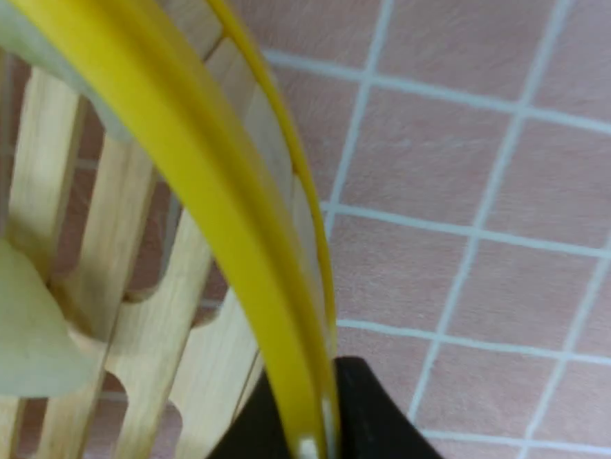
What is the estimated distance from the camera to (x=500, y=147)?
196 mm

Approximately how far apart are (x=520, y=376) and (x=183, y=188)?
0.20 meters

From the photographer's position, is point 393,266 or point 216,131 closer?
point 216,131

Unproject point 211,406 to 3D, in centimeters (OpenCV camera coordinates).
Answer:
(-1.9, 3.6, 12.6)

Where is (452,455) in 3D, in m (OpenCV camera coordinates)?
(0.056, 0.086, 0.240)

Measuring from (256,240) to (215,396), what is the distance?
0.208 feet

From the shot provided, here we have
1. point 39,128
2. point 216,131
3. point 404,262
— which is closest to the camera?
point 216,131

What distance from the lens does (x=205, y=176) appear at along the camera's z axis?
6.8 centimetres

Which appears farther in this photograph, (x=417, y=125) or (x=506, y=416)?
(x=506, y=416)

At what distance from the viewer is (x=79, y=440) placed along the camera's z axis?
0.13 m

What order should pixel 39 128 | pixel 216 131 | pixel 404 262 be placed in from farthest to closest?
pixel 404 262 > pixel 39 128 > pixel 216 131

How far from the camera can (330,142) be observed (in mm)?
189

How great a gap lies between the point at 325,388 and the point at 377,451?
0.034 feet

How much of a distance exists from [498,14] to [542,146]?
4.4 centimetres

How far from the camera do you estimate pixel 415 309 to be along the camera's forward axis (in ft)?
0.71

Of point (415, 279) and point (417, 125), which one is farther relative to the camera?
point (415, 279)

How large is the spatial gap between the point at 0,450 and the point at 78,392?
0.02 metres

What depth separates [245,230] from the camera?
0.07 metres

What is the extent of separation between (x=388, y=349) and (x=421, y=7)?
11.2 centimetres

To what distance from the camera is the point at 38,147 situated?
0.11m

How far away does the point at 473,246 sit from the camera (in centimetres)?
20.9

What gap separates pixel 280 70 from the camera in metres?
0.18

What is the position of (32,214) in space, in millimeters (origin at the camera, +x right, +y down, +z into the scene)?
(-50, -3, 114)
